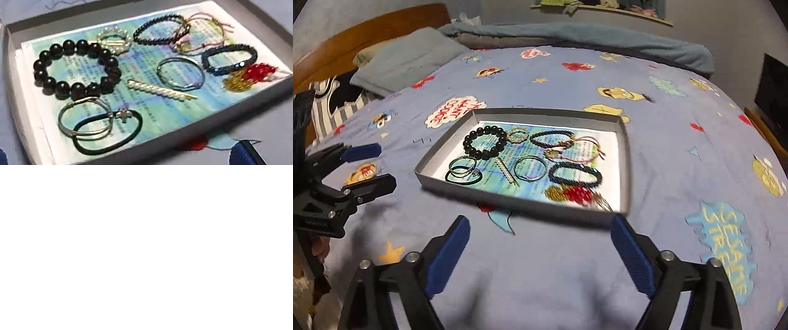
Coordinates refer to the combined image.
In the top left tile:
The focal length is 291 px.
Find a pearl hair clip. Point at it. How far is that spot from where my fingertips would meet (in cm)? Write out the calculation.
Where the fingertips would meet: pixel (118, 143), depth ≈ 13.1 cm
Pearl hair clip: pixel (160, 89), depth ≈ 27.1 cm
Forward = object depth - fingertip depth = 27.1 - 13.1 = 14.0 cm
Right of the fingertips ≈ 3.9 cm
Down from the fingertips ≈ -1.4 cm
Total distance = √(forward² + right² + down²) = √(14.0² + 3.9² + (-1.4)²) = 14.6 cm
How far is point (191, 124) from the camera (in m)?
0.205
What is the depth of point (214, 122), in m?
0.222
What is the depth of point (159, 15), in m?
0.369
